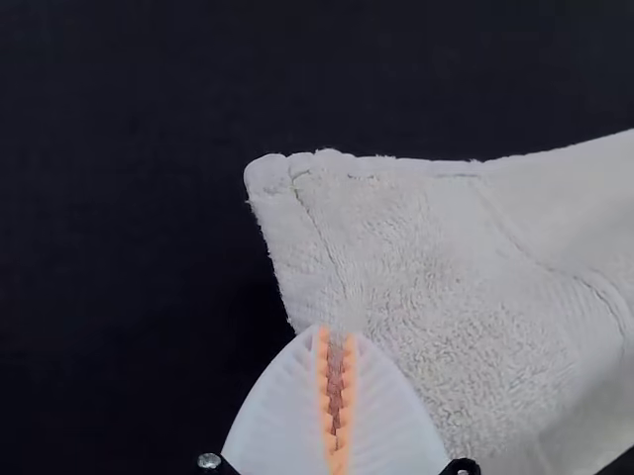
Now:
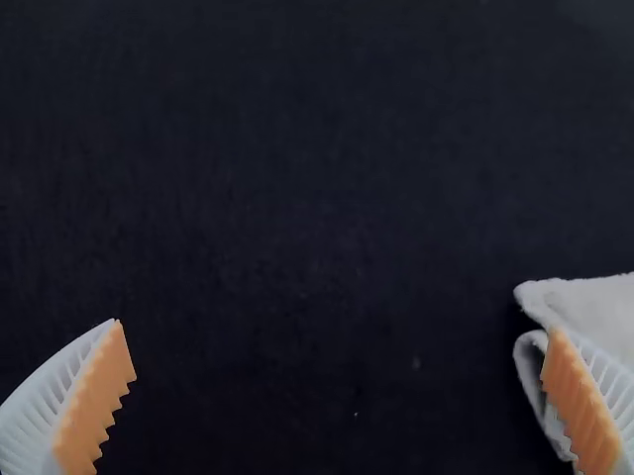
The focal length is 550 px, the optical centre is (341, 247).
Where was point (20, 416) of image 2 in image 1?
out of view
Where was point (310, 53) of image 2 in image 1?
[113, 33]
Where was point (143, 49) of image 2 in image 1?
out of view
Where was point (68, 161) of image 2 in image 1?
out of view
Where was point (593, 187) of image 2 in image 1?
[526, 115]
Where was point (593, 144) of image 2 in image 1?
[520, 54]
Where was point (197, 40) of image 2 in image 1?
out of view
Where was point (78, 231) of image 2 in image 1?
out of view
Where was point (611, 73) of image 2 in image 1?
out of view
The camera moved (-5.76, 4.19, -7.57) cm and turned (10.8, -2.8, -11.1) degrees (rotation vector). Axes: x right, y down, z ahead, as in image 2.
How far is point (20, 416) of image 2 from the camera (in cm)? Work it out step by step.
Match in image 1: out of view, so can't triangulate
Estimated depth: about 6.0 cm
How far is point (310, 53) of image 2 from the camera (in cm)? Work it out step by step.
Match in image 1: (113, 33)
Lens distortion: too large to triangulate
Estimated depth: about 30.6 cm
